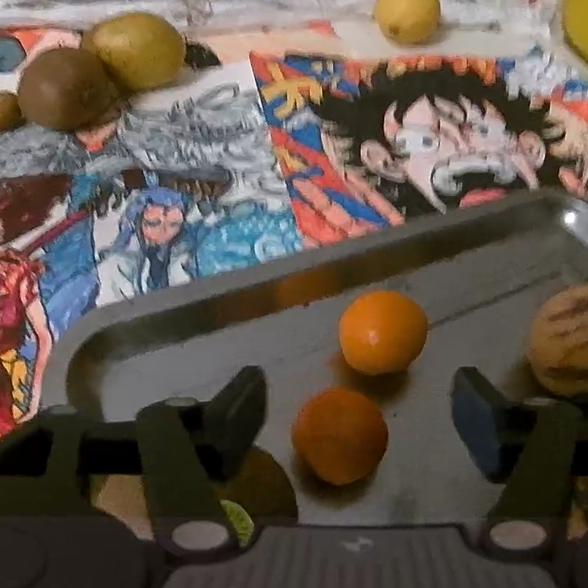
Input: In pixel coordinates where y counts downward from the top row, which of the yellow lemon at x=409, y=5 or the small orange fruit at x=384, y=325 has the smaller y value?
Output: The yellow lemon.
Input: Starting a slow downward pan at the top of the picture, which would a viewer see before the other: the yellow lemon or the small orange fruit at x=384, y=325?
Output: The yellow lemon.
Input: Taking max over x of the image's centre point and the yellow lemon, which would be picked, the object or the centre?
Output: The object.
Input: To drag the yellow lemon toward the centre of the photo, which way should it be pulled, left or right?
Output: Left.
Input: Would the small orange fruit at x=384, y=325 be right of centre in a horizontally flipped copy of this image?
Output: No.
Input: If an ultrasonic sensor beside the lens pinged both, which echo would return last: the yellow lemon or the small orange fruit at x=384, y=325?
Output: The yellow lemon.
